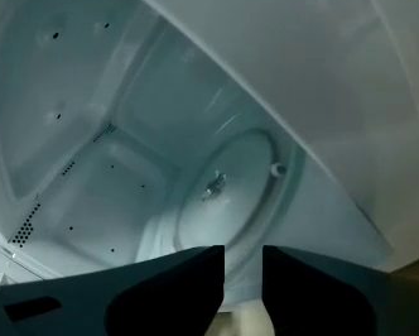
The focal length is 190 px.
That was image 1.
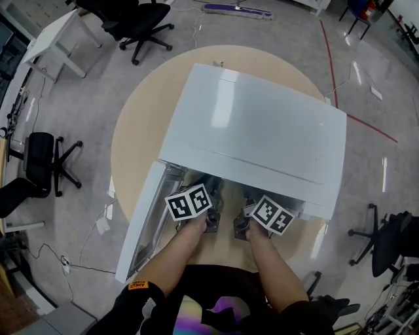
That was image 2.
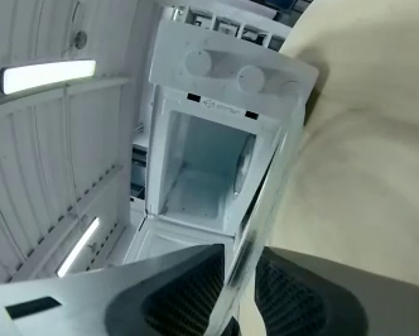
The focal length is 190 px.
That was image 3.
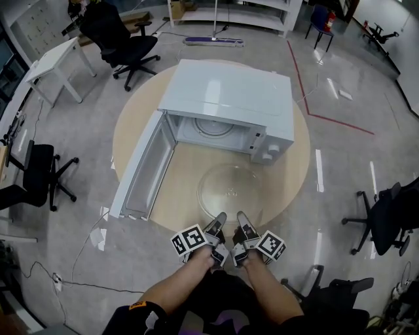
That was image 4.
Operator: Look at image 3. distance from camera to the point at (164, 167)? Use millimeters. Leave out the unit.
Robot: 404
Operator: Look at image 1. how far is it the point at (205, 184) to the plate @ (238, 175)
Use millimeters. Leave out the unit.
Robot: 71
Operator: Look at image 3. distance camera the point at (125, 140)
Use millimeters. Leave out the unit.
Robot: 4067
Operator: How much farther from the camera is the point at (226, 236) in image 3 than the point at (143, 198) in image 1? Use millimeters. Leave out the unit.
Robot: 149
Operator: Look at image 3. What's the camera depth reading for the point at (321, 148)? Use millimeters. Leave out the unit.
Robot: 225
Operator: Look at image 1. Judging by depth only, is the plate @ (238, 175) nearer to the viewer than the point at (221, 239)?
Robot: No.
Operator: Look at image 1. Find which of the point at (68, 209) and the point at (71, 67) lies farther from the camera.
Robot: point at (68, 209)
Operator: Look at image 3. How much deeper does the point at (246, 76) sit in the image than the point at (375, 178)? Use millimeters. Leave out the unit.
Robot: 103
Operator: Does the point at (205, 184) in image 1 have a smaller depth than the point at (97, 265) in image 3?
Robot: Yes.
